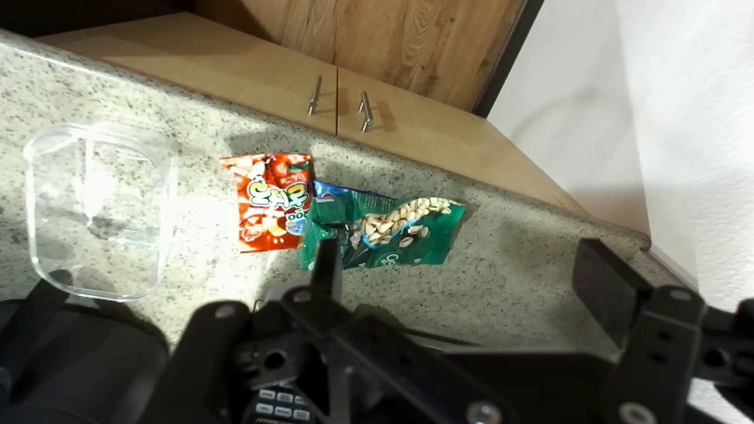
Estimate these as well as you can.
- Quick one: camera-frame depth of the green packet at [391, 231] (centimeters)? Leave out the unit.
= 51.0
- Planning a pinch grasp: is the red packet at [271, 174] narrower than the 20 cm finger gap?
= Yes
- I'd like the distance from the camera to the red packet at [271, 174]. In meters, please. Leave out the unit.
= 0.503
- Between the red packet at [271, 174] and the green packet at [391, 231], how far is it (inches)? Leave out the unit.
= 6.1
